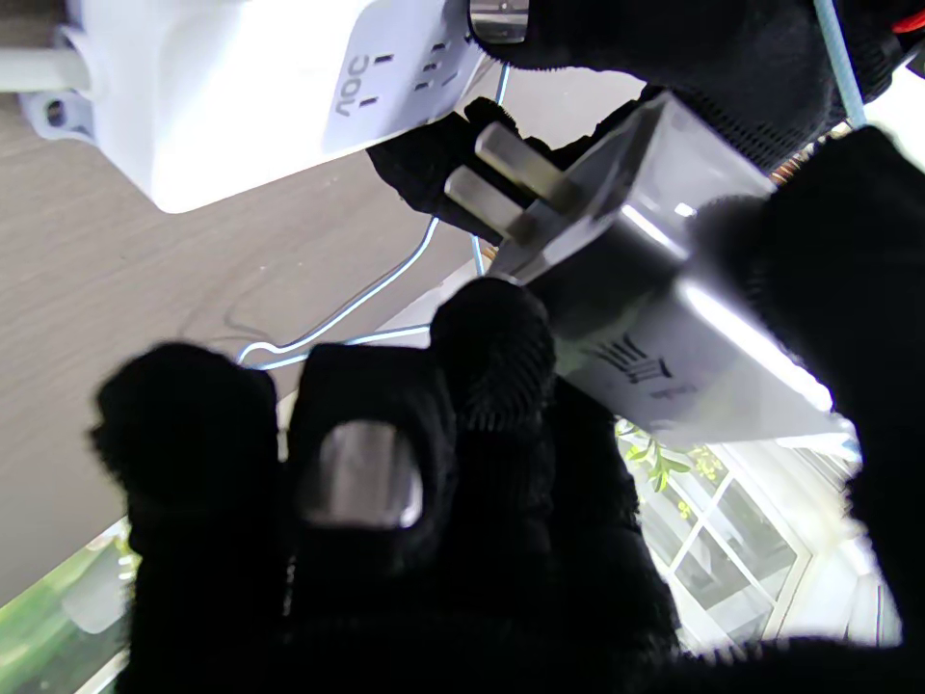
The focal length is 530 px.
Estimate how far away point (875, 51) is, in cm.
14.7
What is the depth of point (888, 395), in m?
0.056
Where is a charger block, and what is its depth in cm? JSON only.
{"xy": [249, 88], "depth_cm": 10.7}
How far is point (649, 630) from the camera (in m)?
0.094
